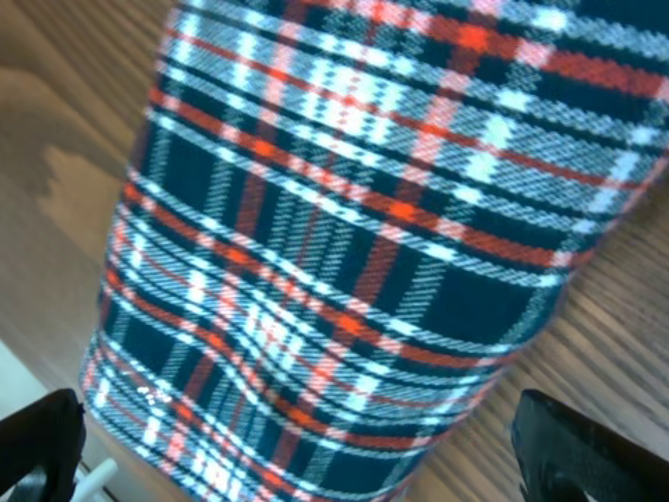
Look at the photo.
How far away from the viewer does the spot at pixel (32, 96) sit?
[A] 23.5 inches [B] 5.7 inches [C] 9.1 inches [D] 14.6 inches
C
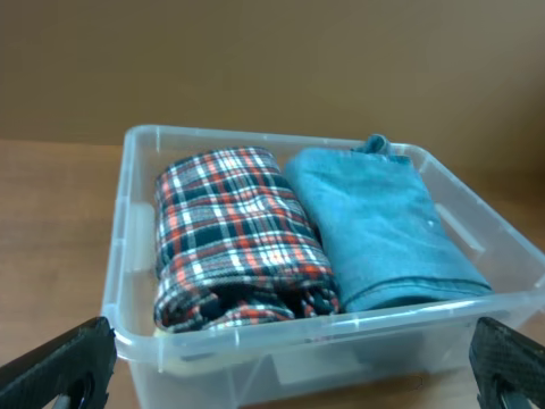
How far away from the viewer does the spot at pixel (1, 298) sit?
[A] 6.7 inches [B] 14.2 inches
B
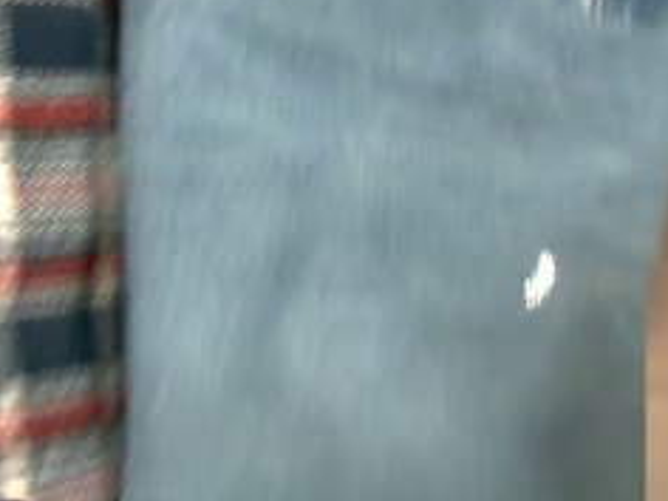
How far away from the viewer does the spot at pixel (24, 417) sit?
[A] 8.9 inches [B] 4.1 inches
A
